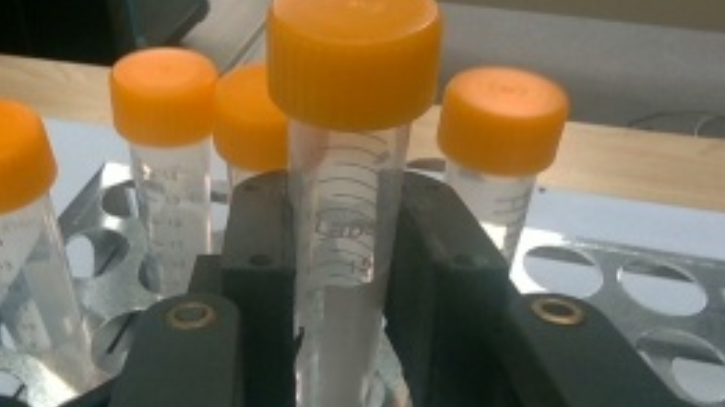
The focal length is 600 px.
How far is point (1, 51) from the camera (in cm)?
132.4
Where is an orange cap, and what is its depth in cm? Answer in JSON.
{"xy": [355, 26], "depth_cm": 6.1}
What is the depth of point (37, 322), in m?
0.12
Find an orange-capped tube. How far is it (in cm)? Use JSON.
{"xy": [505, 106], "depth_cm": 9.9}
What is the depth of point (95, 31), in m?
1.42
